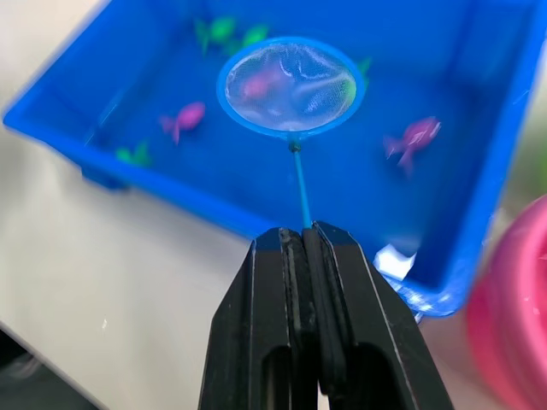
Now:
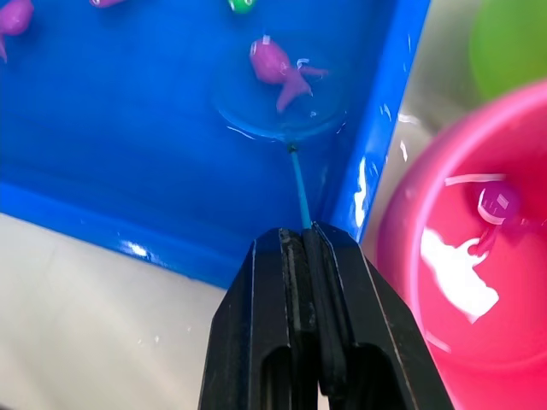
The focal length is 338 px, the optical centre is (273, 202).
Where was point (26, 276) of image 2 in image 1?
[155, 282]
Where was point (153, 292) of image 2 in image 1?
hidden
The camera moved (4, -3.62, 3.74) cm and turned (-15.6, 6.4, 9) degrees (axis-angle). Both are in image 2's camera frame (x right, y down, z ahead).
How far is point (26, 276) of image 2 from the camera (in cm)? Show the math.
In image 1: (155, 282)
Lens distortion: small
Without the rotation = (155, 282) rotated by (15.6, -6.4, -9) degrees = (123, 211)
Disparity in x = 123 - 26 = 97 px
Pixels from centre = 123 - 273 = -150 px
Depth = (focal length × move right - pixels from centre × move ahead) / disparity = (338 × 4 - (-150) × 3.74) / 97 = (1352 - (-561)) / 97 = 1913 / 97 = 19.7 cm
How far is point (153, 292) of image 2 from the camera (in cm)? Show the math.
In image 1: hidden, so can't triangulate
Estimated depth ≈ 18.1 cm
